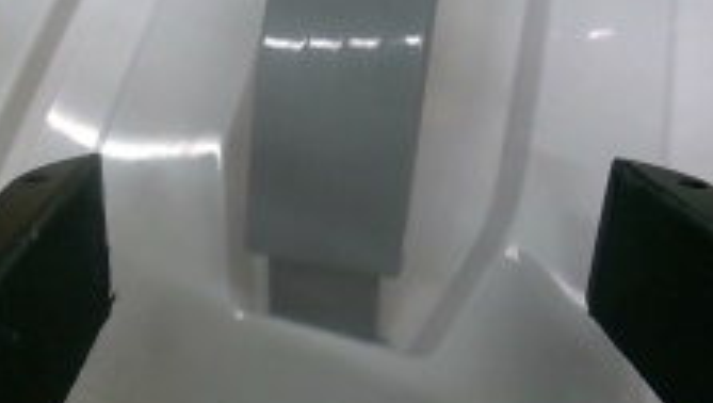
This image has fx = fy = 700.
What distance separates the spot at pixel 561,356 from the camera? Measure in inches. Use a full sentence.
Answer:
Looking through the camera, the spot at pixel 561,356 is about 4.6 in away.
need distance the spot at pixel 340,299 to the spot at pixel 669,7
Measure in inches. Use a full sentence.
Answer:
The spot at pixel 340,299 and the spot at pixel 669,7 sit about 3.5 in from each other.
Where in the image can you see the grey handle?
Answer:
346,75
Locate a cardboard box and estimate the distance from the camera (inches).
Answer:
I can't answer that: there isn't a cardboard box in the photo.
